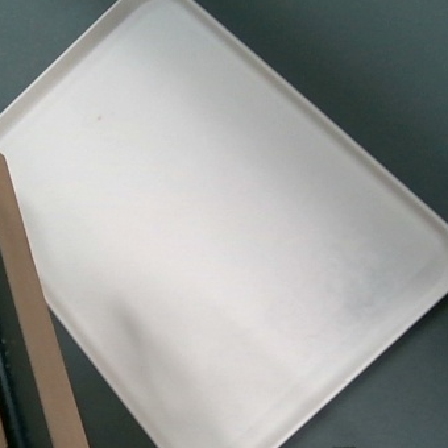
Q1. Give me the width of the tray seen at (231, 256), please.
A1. Approx. 37.6 centimetres

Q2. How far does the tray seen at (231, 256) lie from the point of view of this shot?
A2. Approx. 40.8 centimetres

